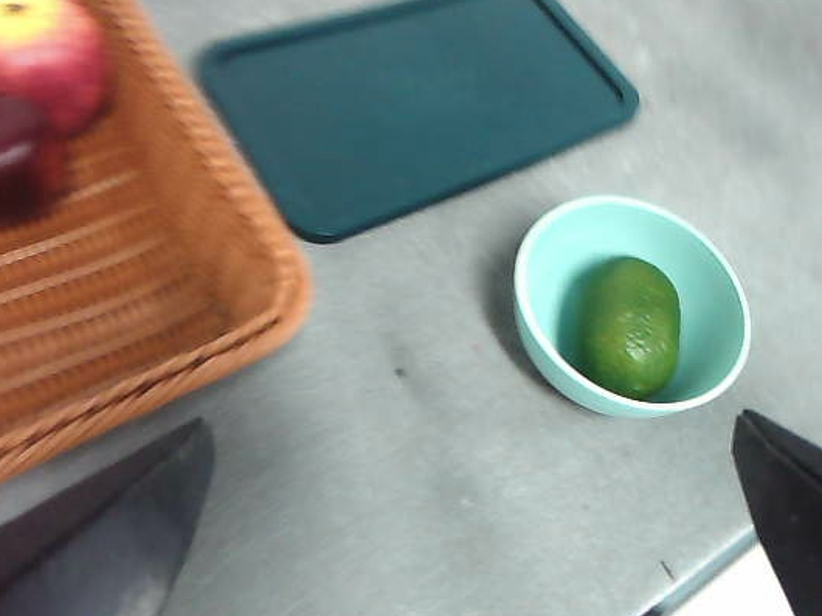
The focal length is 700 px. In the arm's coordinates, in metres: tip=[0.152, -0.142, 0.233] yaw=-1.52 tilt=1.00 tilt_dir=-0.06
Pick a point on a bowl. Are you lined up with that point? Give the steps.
Bowl: pixel (711, 357)
Spot straight below the gripper: below the picture
Error right in the picture ≈ 0.148 m
Error up in the picture ≈ 0.123 m
Picture right, in the arm's axes = (cos(yaw), sin(yaw)) = (cos(-1.52), sin(-1.52)) = (0.051, -0.999)
Picture up, in the arm's axes = (-sin(yaw), cos(yaw)) = (0.999, 0.051)
Move = error right × picture right + error up × picture up = 0.148 × (0.051, -0.999) + 0.123 × (0.999, 0.051) = (0.130, -0.142) m
New position = tip + move = (0.152, -0.142) + (0.130, -0.142) = (0.282, -0.284) m
Length of the move = √(0.130² + (-0.142)²) = 0.193 m
Lined up (within 0.02 m)? 0.193 ≥ 0.02, so no
